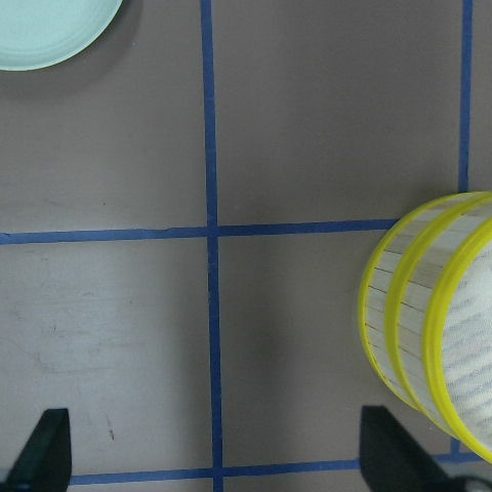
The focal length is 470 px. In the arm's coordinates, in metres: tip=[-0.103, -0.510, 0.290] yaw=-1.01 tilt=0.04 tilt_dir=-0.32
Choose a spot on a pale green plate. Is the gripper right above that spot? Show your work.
Pale green plate: pixel (4, 35)
Spot straight below the gripper: (179, 282)
Error right in the picture ≈ -0.154 m
Error up in the picture ≈ 0.224 m
Picture right, in the arm's axes = (cos(yaw), sin(yaw)) = (cos(-1.01), sin(-1.01)) = (0.532, -0.847)
Picture up, in the arm's axes = (-sin(yaw), cos(yaw)) = (0.847, 0.532)
Move = error right × picture right + error up × picture up = -0.154 × (0.532, -0.847) + 0.224 × (0.847, 0.532) = (0.108, 0.250) m
Target = tip + move = (-0.103, -0.510) + (0.108, 0.250) = (0.005, -0.260) m
Length of the move = √(0.108² + 0.250²) = 0.272 m
Lined up (within 0.02 m)? 0.272 ≥ 0.02, so no
